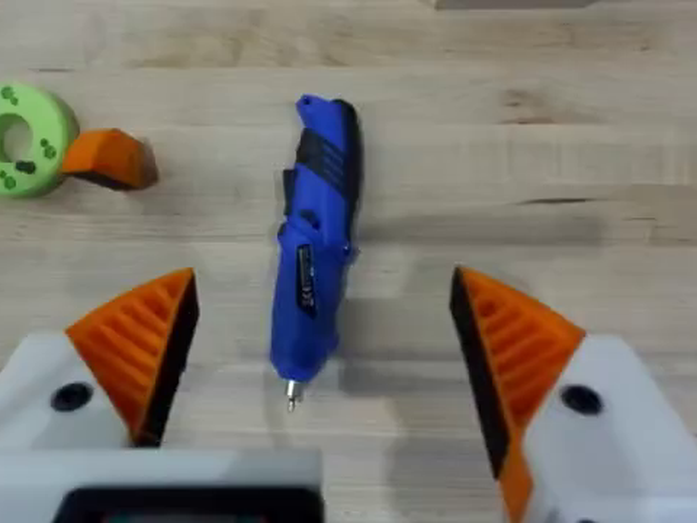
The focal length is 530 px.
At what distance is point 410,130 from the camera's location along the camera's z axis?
0.41 metres

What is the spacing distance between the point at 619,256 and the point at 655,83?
13.2cm

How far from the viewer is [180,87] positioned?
0.41 m

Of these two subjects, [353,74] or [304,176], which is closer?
[304,176]

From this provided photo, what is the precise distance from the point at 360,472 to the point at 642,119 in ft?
1.11

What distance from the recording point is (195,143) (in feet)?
1.33

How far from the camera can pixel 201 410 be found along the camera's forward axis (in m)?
0.41

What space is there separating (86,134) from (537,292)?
340mm

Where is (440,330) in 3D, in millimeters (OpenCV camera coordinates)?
(69, 52, 407)

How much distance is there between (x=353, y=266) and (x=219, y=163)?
5.14 inches

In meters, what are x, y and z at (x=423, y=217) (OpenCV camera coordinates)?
(0.056, -0.034, 0.407)

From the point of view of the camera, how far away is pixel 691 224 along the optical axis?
0.41m

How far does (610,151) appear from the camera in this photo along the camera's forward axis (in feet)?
1.34

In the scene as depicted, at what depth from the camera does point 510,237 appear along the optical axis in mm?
408

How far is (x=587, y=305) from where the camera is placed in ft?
1.34

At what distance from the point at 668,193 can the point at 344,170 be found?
0.794 ft

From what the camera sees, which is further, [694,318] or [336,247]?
[694,318]

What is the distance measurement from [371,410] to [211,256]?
0.17 m

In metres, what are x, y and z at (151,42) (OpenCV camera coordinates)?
(-0.155, -0.172, 0.405)

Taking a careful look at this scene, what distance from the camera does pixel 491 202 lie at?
1.337 feet

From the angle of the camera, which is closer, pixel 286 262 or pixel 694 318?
pixel 286 262
